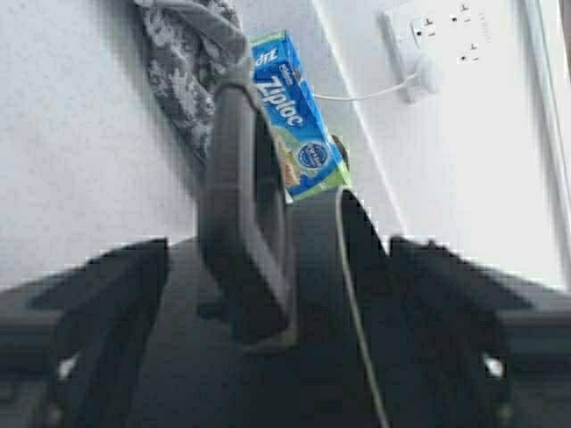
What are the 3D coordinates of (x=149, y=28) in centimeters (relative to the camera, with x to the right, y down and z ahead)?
(-9.1, -13.2, 38.2)

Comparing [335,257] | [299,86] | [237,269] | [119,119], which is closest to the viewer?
[237,269]

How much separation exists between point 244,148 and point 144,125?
8.19 inches

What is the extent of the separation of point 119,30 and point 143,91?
4.1cm

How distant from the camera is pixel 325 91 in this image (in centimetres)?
65.4

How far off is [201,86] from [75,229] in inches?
6.56

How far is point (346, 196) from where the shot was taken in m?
0.314

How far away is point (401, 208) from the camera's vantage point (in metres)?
0.760

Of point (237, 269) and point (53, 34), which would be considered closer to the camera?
point (237, 269)

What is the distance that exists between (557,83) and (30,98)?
567mm

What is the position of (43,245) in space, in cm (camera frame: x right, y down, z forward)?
(-9.4, 0.5, 22.6)

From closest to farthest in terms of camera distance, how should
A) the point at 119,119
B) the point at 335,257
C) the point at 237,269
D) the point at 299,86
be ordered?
the point at 237,269 → the point at 335,257 → the point at 119,119 → the point at 299,86

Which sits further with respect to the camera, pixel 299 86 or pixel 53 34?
pixel 299 86

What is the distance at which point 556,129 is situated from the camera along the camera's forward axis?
2.248 feet

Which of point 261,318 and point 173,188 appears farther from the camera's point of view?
point 173,188

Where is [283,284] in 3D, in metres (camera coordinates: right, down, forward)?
(-0.002, 0.016, 0.176)

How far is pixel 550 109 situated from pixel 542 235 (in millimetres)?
203

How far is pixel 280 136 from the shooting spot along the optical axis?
60.4 centimetres

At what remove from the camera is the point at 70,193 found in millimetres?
255

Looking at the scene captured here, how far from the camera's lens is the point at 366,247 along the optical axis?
36.1 centimetres

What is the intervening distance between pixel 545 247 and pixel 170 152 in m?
0.620

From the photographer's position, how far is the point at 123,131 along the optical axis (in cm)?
32.3

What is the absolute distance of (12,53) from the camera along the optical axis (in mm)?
252
